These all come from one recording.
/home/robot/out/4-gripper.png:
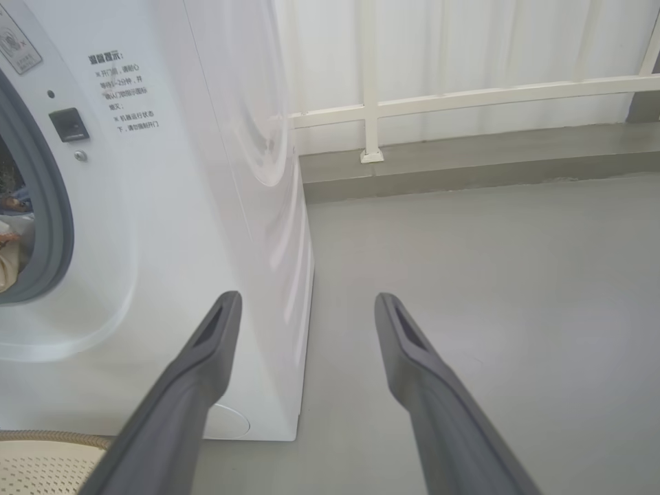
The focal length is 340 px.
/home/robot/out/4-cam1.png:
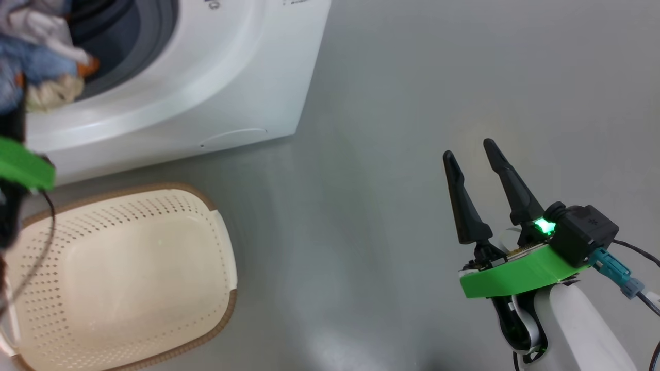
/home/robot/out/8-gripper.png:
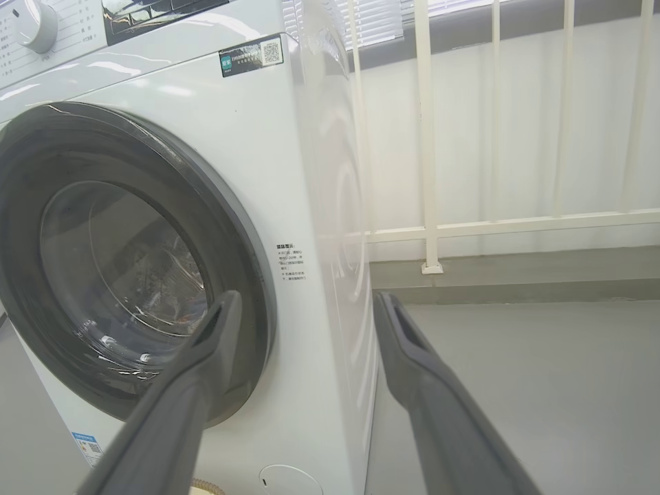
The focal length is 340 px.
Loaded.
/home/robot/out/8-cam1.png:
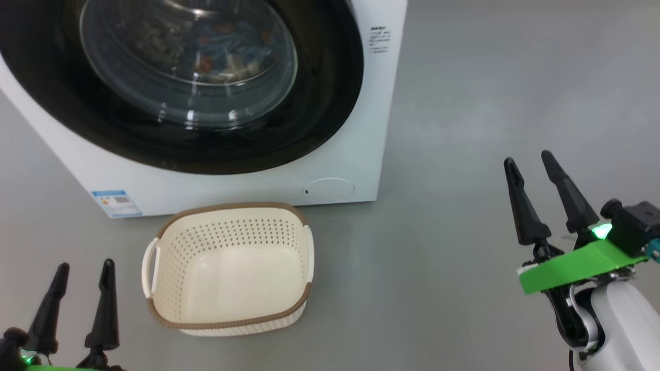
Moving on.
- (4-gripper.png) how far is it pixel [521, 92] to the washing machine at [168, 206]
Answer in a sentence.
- It comes to 102.5 cm.
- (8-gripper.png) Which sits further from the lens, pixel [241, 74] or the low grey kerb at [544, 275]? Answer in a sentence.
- The farther one is the low grey kerb at [544, 275].
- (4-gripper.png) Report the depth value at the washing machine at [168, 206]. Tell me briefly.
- About 23.5 cm from the camera.
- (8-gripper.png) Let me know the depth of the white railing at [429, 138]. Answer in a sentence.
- I'd estimate 106.3 cm.
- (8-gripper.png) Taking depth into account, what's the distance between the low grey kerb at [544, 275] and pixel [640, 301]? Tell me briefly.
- About 24.7 cm, straight-line.
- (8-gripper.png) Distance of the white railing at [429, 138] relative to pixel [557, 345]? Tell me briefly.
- approx 66.6 cm
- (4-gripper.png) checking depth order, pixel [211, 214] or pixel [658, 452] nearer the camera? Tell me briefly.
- pixel [211, 214]
